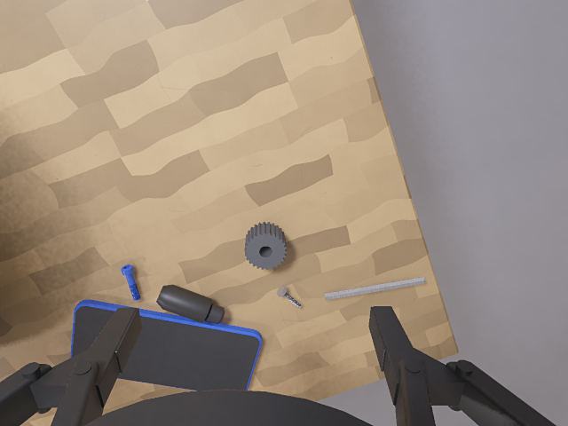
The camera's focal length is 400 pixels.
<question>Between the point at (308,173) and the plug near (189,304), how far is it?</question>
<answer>139 mm</answer>
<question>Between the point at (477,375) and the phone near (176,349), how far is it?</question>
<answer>288 mm</answer>
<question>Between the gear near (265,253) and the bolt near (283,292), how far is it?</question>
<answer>42 mm</answer>
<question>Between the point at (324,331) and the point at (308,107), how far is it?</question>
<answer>197 mm</answer>
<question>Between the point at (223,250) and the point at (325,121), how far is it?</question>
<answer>129 mm</answer>
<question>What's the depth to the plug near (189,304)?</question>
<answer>319 mm</answer>
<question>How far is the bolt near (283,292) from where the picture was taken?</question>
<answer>331 mm</answer>
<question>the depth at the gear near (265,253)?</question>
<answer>310 mm</answer>
